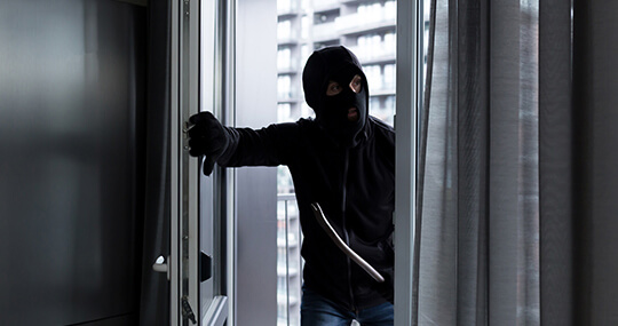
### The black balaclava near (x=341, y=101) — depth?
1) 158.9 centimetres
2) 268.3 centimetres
2)

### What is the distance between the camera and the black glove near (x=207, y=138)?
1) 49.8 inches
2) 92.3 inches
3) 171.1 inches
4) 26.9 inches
2)

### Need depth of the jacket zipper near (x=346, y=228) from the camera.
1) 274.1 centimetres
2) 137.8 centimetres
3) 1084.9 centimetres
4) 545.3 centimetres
1)

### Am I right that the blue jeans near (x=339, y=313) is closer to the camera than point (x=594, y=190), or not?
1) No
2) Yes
1)

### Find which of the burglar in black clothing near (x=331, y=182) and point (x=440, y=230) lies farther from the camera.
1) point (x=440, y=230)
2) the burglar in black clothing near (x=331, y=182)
2)

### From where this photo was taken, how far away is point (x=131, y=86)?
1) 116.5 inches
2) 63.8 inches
1)

